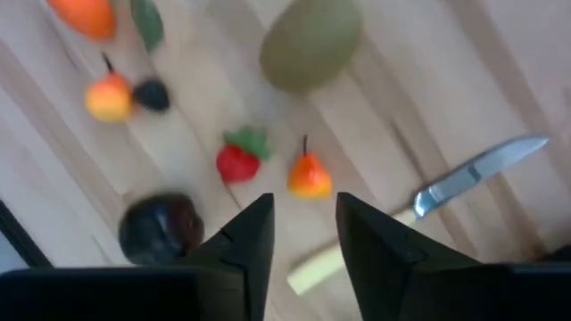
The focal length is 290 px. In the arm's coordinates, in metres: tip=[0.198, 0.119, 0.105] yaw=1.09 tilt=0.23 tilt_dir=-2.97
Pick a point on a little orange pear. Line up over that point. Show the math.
Little orange pear: pixel (310, 185)
Where the gripper would land: (320, 159)
Offset right in the image ~ -0.006 m
Offset up in the image ~ -0.016 m
Image right, in the arm's axes = (cos(yaw), sin(yaw)) = (cos(1.09), sin(1.09)) = (0.462, 0.887)
Image up, in the arm's axes = (-sin(yaw), cos(yaw)) = (-0.887, 0.462)
Move = offset right * image right + offset up * image up = -0.006 * (0.462, 0.887) + (-0.016) * (-0.887, 0.462) = (0.011, -0.013) m
New position = tip + move = (0.198, 0.119) + (0.011, -0.013) = (0.209, 0.106) m
Length of the move = sqrt(0.011**2 + (-0.013)**2) = 0.017 m
Already lined up (within 0.02 m)? 0.017 < 0.02, so yes
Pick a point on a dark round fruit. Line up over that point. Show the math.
Dark round fruit: pixel (161, 227)
Where the gripper would land: (320, 159)
Offset right in the image ~ -0.103 m
Offset up in the image ~ -0.042 m
Image right, in the arm's axes = (cos(yaw), sin(yaw)) = (cos(1.09), sin(1.09)) = (0.462, 0.887)
Image up, in the arm's axes = (-sin(yaw), cos(yaw)) = (-0.887, 0.462)
Move = offset right * image right + offset up * image up = -0.103 * (0.462, 0.887) + (-0.042) * (-0.887, 0.462) = (-0.010, -0.111) m
New position = tip + move = (0.198, 0.119) + (-0.010, -0.111) = (0.188, 0.008) m
Length of the move = sqrt((-0.010)**2 + (-0.111)**2) = 0.111 m
Already lined up (within 0.02 m)? 0.111 >= 0.02, so no
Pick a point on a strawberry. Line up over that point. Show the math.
Strawberry: pixel (241, 155)
Where the gripper would land: (320, 159)
Offset right in the image ~ -0.055 m
Offset up in the image ~ 0.004 m
Image right, in the arm's axes = (cos(yaw), sin(yaw)) = (cos(1.09), sin(1.09)) = (0.462, 0.887)
Image up, in the arm's axes = (-sin(yaw), cos(yaw)) = (-0.887, 0.462)
Move = offset right * image right + offset up * image up = -0.055 * (0.462, 0.887) + 0.004 * (-0.887, 0.462) = (-0.029, -0.047) m
New position = tip + move = (0.198, 0.119) + (-0.029, -0.047) = (0.169, 0.072) m
Length of the move = sqrt((-0.029)**2 + (-0.047)**2) = 0.055 m
Already lined up (within 0.02 m)? 0.055 >= 0.02, so no
